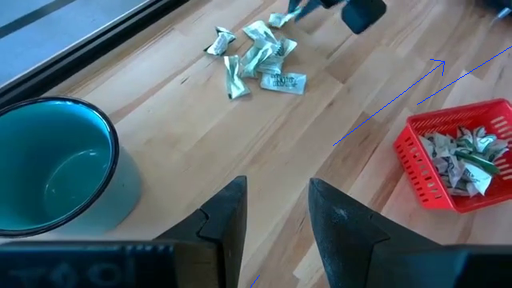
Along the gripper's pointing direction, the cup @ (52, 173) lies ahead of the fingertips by 14.2 centimetres.
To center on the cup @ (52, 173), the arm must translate left.
